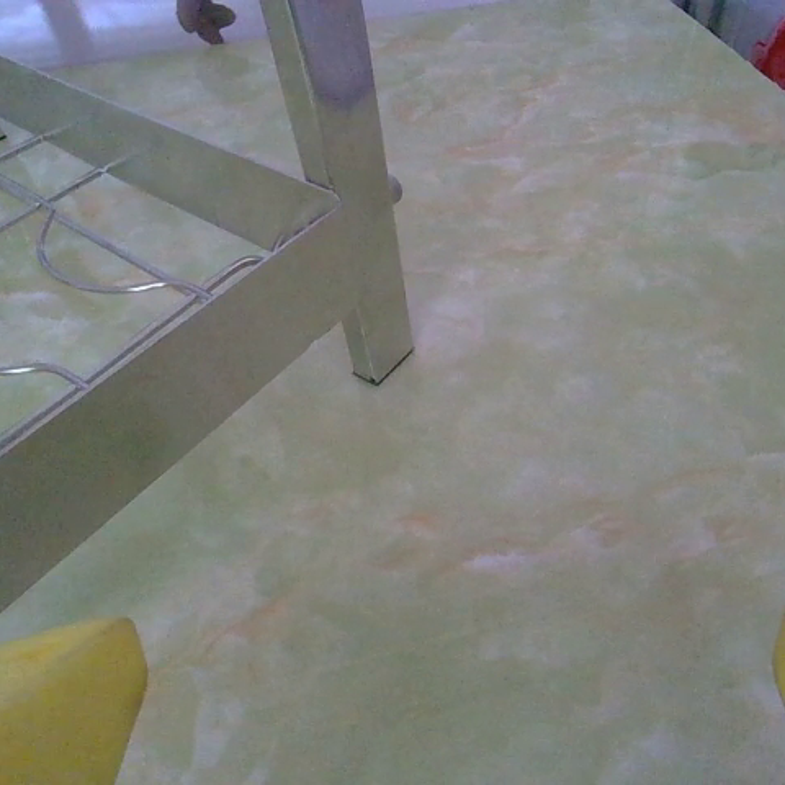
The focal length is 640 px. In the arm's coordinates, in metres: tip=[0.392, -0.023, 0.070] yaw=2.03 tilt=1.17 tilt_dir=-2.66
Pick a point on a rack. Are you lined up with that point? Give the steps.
Rack: pixel (51, 481)
Spot straight below the gripper: (471, 745)
Gap right in the image ~ -0.071 m
Gap up in the image ~ 0.028 m
Image right, in the arm's axes = (cos(yaw), sin(yaw)) = (cos(2.03), sin(2.03)) = (-0.443, 0.896)
Image up, in the arm's axes = (-sin(yaw), cos(yaw)) = (-0.896, -0.443)
Move = gap right * image right + gap up * image up = -0.071 * (-0.443, 0.896) + 0.028 * (-0.896, -0.443) = (0.006, -0.076) m
New position = tip + move = (0.392, -0.023) + (0.006, -0.076) = (0.398, -0.099) m
Distance to move = sqrt(0.006**2 + (-0.076)**2) = 0.076 m
Lined up (within 0.02 m)? 0.076 >= 0.02, so no
